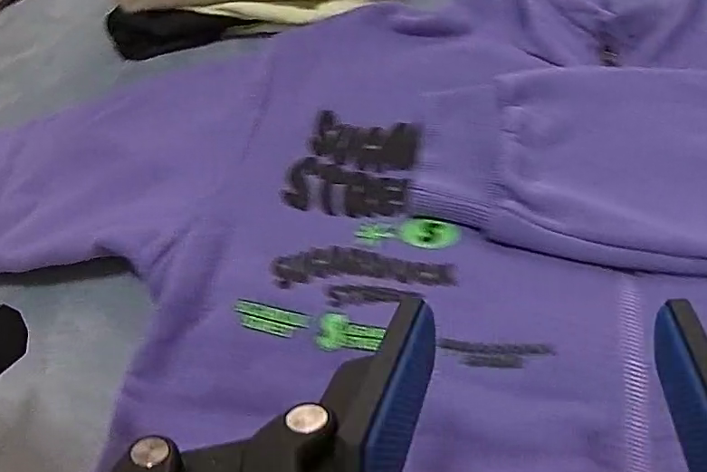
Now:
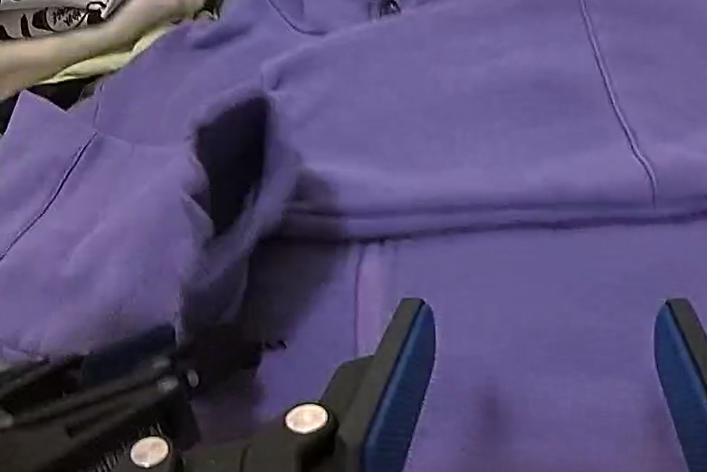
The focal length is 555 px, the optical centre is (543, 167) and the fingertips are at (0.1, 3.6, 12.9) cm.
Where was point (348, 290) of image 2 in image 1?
[606, 310]
